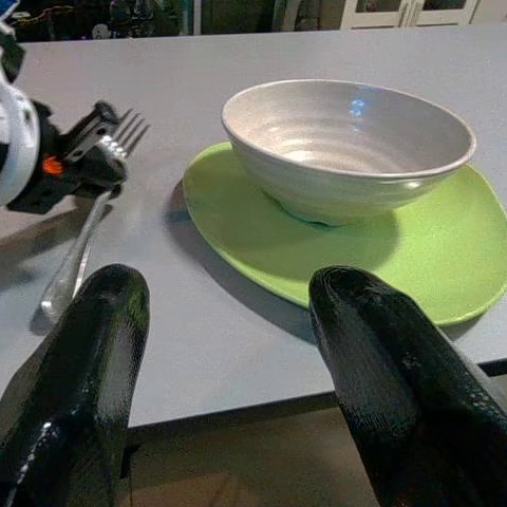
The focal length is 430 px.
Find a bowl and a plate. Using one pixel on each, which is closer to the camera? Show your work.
Bowl: at (344, 152), depth ≈ 33.0 cm
Plate: at (445, 247), depth ≈ 26.8 cm
Comparison: 26.8 < 33.0
Answer: plate
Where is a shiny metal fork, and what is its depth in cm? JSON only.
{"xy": [62, 293], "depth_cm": 25.3}
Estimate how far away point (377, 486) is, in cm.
7.2
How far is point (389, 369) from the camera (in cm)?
6.5
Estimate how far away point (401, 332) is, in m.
0.07
